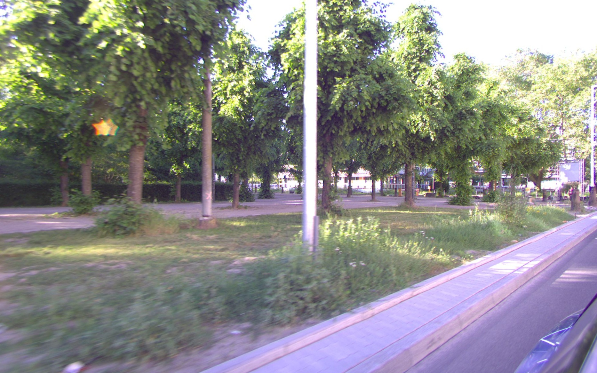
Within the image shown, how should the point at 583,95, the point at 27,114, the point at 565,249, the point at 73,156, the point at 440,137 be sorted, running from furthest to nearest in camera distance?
the point at 583,95 > the point at 440,137 > the point at 73,156 > the point at 27,114 > the point at 565,249

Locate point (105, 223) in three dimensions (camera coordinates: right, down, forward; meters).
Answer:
(-4.74, 0.86, 7.77)

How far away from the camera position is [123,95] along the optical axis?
7.03m

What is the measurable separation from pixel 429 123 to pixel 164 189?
2115 cm

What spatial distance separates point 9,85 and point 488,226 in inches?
593

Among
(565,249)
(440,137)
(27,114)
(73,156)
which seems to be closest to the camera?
(565,249)

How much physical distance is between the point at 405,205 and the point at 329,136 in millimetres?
6694

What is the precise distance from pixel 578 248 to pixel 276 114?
9.44 m

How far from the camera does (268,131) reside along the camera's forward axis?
57.7 ft

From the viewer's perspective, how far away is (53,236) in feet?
25.0

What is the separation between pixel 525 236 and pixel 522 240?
983mm

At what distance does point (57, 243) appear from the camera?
6.79 m

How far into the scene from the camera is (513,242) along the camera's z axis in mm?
6869

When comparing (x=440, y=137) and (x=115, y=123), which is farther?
(x=440, y=137)

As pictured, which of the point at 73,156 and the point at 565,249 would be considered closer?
the point at 565,249

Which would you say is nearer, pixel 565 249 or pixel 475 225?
pixel 565 249

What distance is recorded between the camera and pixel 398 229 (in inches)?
355

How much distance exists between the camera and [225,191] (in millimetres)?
30136

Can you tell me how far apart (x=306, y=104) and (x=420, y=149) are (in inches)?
546

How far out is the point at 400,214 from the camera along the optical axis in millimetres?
12971

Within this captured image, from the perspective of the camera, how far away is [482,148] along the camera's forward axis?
20666 mm

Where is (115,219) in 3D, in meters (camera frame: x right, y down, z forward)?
(-4.33, 0.75, 7.50)

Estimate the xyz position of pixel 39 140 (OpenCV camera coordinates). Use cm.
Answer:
(-1355, -233, 1646)
